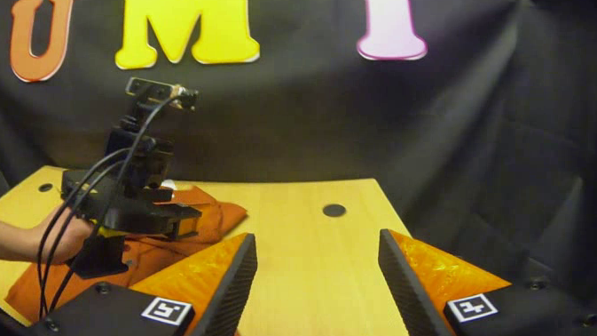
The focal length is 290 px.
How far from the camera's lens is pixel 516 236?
62.0 cm

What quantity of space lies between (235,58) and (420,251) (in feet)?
1.91

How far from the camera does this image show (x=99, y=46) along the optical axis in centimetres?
52.4

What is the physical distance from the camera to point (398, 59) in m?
0.59

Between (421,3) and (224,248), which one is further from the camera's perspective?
(421,3)

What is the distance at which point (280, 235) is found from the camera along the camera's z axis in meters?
0.56

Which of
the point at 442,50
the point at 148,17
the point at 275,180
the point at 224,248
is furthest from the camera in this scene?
the point at 275,180

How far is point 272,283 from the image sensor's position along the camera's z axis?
43.8cm

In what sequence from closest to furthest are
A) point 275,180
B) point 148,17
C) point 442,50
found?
point 148,17
point 442,50
point 275,180

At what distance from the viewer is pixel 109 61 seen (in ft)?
1.79

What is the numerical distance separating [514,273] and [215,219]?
2.706 feet

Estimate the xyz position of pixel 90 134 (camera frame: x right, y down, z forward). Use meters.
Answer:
(-0.585, -0.069, 0.634)

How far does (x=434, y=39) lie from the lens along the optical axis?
56.9 centimetres

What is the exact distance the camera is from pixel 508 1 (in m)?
0.49

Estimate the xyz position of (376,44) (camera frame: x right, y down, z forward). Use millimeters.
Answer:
(179, -316, 571)

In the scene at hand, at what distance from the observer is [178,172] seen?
0.74m

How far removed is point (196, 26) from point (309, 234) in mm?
561

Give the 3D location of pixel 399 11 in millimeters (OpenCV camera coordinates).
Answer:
(237, -406, 535)

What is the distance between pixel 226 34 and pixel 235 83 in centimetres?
12.7

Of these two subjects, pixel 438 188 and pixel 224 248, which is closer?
pixel 224 248

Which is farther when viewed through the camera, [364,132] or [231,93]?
[364,132]

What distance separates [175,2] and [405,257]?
0.68 metres

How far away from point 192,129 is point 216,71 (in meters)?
0.17
